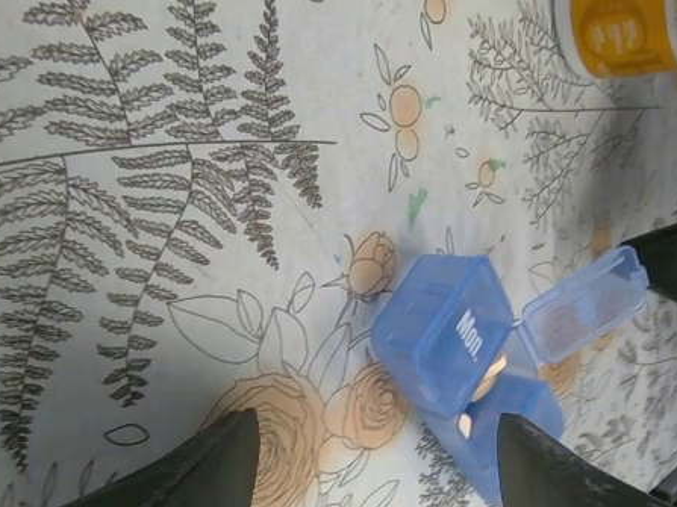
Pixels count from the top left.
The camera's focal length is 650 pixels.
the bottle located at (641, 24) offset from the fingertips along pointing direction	5.0 in
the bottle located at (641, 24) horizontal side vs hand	right
